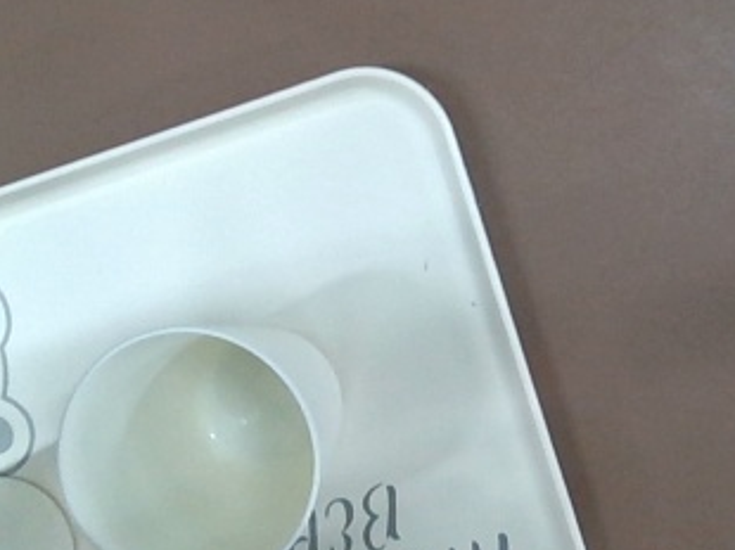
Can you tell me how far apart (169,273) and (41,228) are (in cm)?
5.3

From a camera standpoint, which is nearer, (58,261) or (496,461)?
(496,461)

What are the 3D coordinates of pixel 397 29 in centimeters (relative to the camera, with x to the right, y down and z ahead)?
(1.1, -9.0, 33.4)

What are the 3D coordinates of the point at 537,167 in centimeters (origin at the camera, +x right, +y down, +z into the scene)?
(6.2, -3.9, 32.8)

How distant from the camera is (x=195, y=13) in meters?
0.347

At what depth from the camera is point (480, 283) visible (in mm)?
332

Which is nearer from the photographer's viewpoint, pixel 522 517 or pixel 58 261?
pixel 522 517

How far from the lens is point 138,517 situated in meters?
0.293

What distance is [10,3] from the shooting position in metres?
0.359

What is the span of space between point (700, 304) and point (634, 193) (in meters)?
0.047

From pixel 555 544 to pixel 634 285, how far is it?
99 millimetres

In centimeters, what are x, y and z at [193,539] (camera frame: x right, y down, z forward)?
(-5.4, 8.3, 29.6)

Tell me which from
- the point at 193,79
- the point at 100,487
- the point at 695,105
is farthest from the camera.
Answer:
the point at 193,79

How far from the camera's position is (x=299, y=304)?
0.345 metres

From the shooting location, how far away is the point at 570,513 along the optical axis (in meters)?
0.327

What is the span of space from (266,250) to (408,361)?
6.7cm

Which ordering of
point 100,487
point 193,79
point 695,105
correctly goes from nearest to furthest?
point 100,487 < point 695,105 < point 193,79

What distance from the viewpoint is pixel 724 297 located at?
319 mm

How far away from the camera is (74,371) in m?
0.363

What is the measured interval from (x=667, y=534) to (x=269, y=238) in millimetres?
182

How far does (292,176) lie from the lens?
0.342 meters

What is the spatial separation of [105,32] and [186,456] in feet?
0.528
